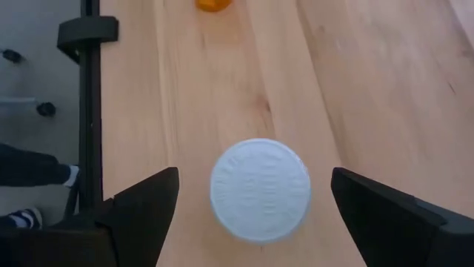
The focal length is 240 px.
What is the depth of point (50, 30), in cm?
127.6
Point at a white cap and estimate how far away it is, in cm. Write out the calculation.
Location: (261, 185)
Opposite edges: (260, 139), (260, 243)
Size in pixels = 243 - 139 = 104 px
True size ≈ 4.3 cm
Distance = focal length × true size / size in pixels = 240 × 4.3 / 104 = 9.9 cm
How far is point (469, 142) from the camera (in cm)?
18.9
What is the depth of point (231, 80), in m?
0.218
